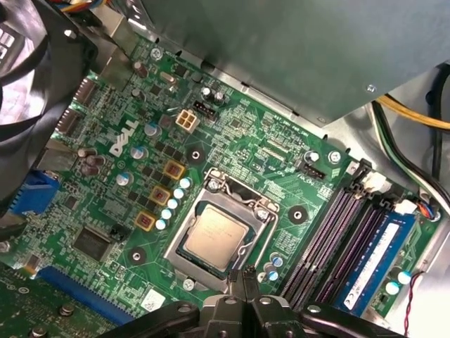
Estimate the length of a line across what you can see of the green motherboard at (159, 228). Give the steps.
Actual span ≈ 15.9 cm
Endpoints: (116, 305), (237, 91)
Span in the image = √((237 − 116)² + (305 − 91)²) = 246 px
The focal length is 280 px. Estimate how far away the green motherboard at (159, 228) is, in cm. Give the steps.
Distance from the camera = focal length × actual span ÷ span in the image = 280 × 15.9 ÷ 246 = 18.1 cm
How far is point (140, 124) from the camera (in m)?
0.181
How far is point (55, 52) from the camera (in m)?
0.114
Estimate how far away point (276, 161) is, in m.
0.179
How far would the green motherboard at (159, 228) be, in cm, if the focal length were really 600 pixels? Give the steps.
Distance from the camera = focal length × actual span ÷ span in the image = 600 × 15.9 ÷ 246 = 38.8 cm
